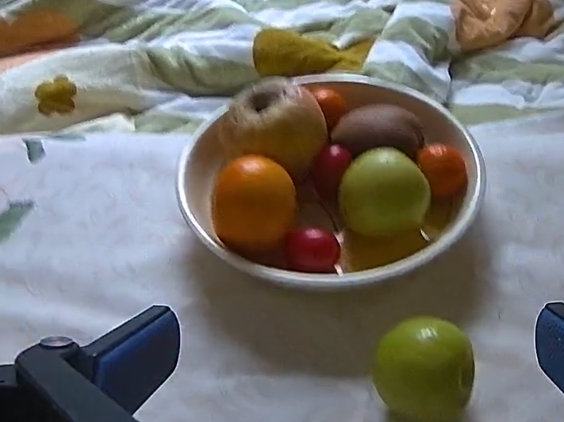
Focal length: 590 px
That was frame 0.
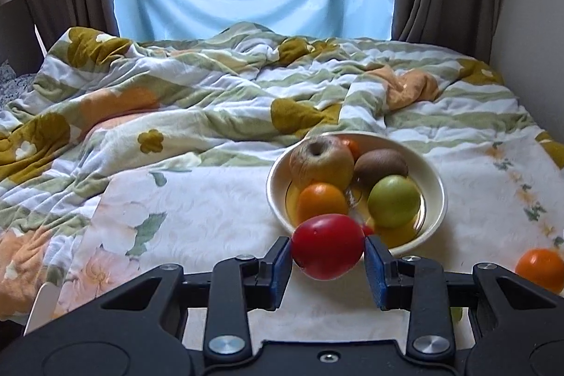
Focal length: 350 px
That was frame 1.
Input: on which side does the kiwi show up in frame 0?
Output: right
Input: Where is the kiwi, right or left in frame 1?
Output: right
